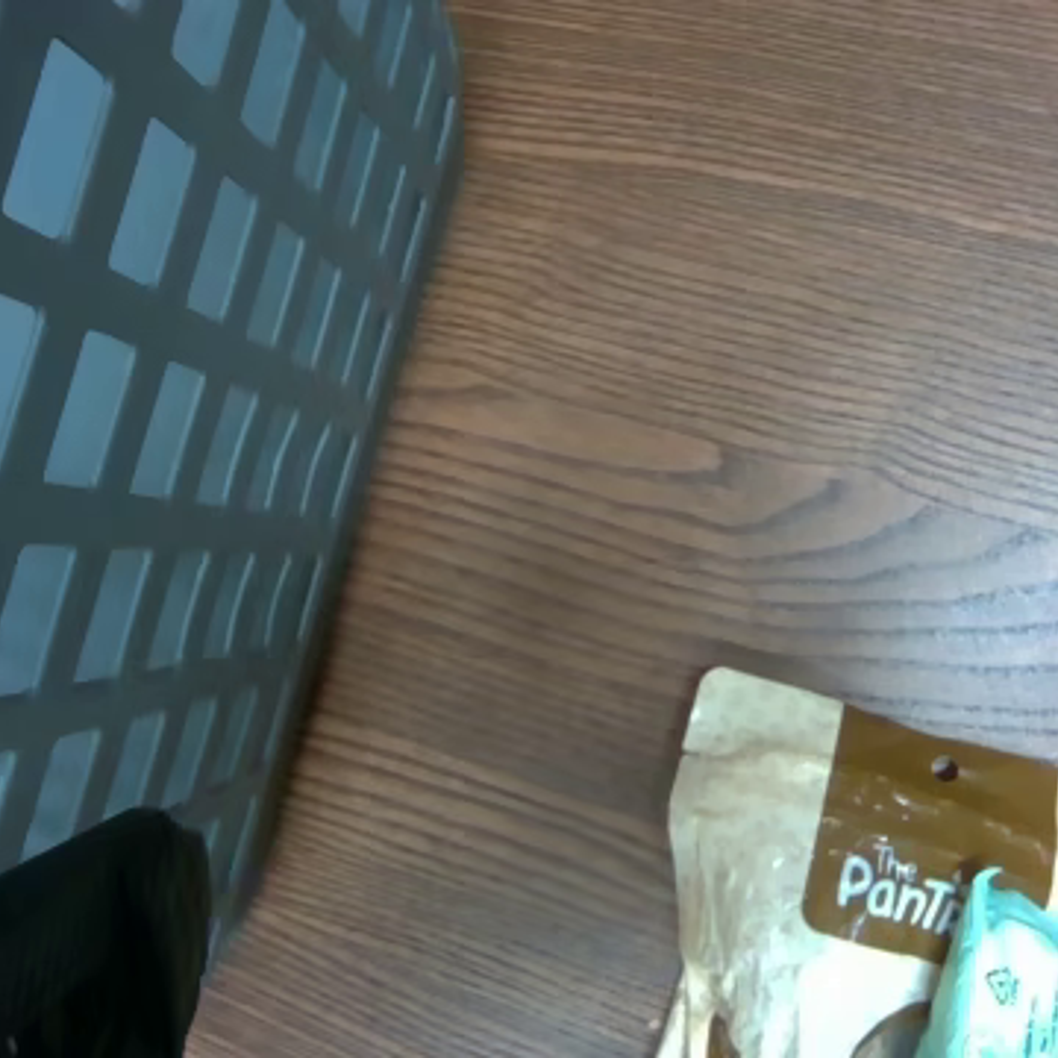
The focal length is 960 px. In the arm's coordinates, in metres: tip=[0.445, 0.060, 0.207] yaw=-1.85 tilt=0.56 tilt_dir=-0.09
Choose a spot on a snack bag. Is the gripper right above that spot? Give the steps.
Snack bag: at (844, 818)
Spot straight below the gripper: (726, 702)
Error right in the picture ≈ 0.035 m
Error up in the picture ≈ -0.032 m
Picture right, in the arm's axes = (cos(yaw), sin(yaw)) = (cos(-1.85), sin(-1.85)) = (-0.276, -0.961)
Picture up, in the arm's axes = (-sin(yaw), cos(yaw)) = (0.961, -0.276)
Move = error right * picture right + error up * picture up = 0.035 * (-0.276, -0.961) + (-0.032) * (0.961, -0.276) = (-0.040, -0.025) m
Goal = tip + move = (0.445, 0.060) + (-0.040, -0.025) = (0.405, 0.035) m
Length of the move = sqrt((-0.040)^2 + (-0.025)^2) = 0.047 m
Lined up (within 0.02 m)? 0.047 >= 0.02, so no
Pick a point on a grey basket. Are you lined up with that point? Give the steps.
Grey basket: at (80, 207)
Spot straight below the gripper: (726, 702)
Error right in the picture ≈ -0.090 m
Error up in the picture ≈ 0.085 m
Picture right, in the arm's axes = (cos(yaw), sin(yaw)) = (cos(-1.85), sin(-1.85)) = (-0.276, -0.961)
Picture up, in the arm's axes = (-sin(yaw), cos(yaw)) = (0.961, -0.276)
Move = error right * picture right + error up * picture up = -0.090 * (-0.276, -0.961) + 0.085 * (0.961, -0.276) = (0.107, 0.063) m
Goal = tip + move = (0.445, 0.060) + (0.107, 0.063) = (0.552, 0.123) m
Length of the move = sqrt(0.107^2 + 0.063^2) = 0.124 m
Lined up (within 0.02 m)? 0.124 >= 0.02, so no
